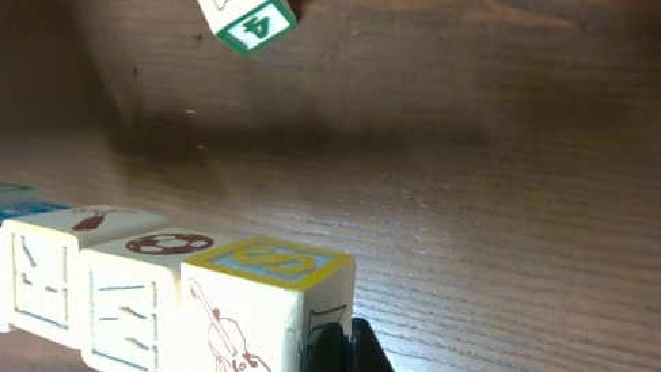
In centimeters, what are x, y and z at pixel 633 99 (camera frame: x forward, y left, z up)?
(16.4, -11.4, 3.2)

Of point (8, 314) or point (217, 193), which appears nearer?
point (8, 314)

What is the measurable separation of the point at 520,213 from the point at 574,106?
0.046 metres

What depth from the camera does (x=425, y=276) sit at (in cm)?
18.1

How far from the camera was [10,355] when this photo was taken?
23.4cm

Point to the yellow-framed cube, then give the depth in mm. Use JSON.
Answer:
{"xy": [249, 321], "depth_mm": 83}

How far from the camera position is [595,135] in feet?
0.548

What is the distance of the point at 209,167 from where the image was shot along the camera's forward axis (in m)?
0.206

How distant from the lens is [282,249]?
0.106 meters

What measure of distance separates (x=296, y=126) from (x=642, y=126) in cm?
13.6

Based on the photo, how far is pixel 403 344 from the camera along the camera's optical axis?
7.19 inches

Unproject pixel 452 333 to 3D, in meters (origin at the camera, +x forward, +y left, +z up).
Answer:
(0.178, -0.050, -0.060)

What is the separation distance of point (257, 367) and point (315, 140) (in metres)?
0.124

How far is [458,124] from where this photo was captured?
180mm

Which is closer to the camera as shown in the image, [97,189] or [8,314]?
[8,314]

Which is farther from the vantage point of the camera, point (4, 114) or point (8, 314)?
point (4, 114)

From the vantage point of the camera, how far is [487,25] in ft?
0.583

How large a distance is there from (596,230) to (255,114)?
5.84 inches
